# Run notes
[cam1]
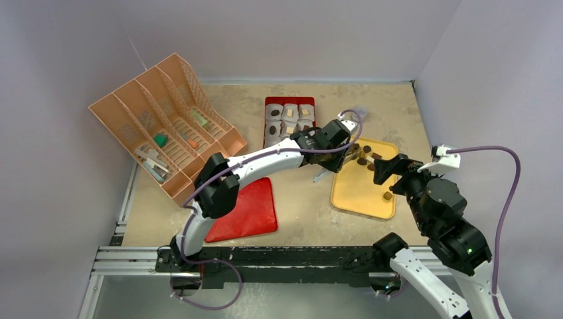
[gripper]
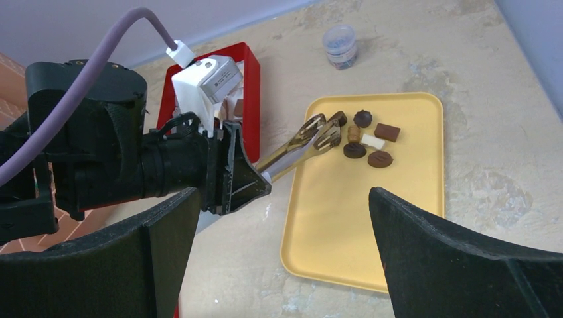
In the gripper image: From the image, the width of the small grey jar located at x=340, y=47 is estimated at 53 mm.
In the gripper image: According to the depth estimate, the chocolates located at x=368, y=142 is 446 mm from the camera.
